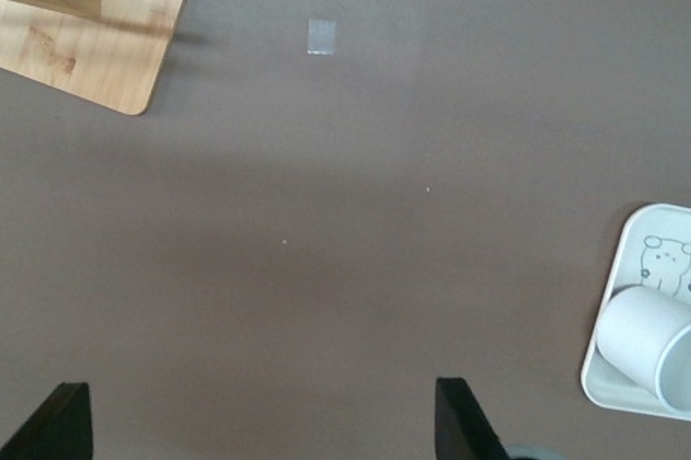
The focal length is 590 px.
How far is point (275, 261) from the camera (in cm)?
56.3
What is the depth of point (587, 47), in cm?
54.2
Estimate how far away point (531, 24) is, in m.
0.536
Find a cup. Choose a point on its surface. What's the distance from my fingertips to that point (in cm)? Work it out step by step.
Where the fingertips would meet: at (267, 393), depth ≈ 16.4 cm
Cup: at (663, 328), depth ≈ 50.8 cm
Ahead = object depth − fingertip depth = 50.8 − 16.4 = 34.4 cm
Right of the fingertips ≈ 32.6 cm
Down from the fingertips ≈ 7.4 cm
Total distance = √(ahead² + right² + down²) = √(34.4² + 32.6² + 7.4²) = 48.0 cm
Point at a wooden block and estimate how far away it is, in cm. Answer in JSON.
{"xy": [106, 61], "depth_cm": 51.7}
